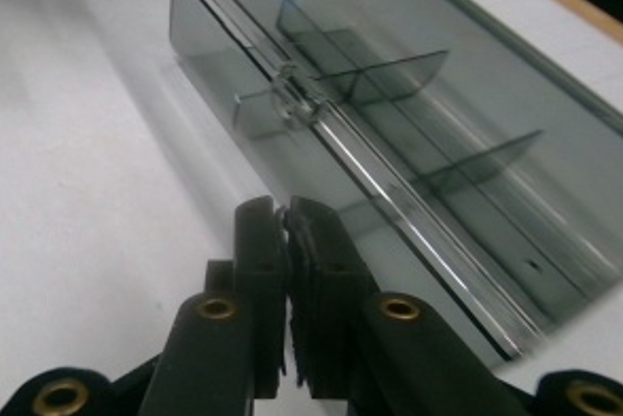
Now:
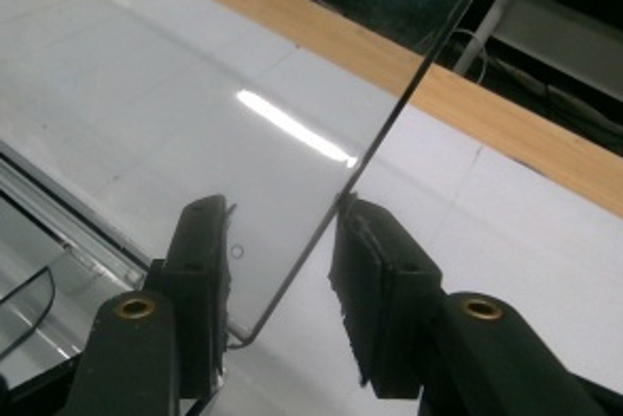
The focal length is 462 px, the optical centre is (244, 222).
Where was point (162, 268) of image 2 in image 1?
on the gripper
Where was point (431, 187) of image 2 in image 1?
out of view
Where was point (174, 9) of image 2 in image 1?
[538, 9]
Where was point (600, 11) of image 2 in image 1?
out of view
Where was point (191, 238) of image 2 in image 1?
on the gripper
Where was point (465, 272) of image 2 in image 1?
out of view
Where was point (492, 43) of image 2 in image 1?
out of view
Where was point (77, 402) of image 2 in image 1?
on the gripper
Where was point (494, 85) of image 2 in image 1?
out of view
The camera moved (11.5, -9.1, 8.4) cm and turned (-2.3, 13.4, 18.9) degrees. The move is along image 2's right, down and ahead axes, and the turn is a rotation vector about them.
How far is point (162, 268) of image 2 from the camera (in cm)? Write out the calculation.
Same point in image 1: it moves with the camera, so can't triangulate
Depth ≈ 7.7 cm
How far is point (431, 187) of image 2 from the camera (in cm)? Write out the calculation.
Same point in image 1: out of view, so can't triangulate
Depth ≈ 22.1 cm
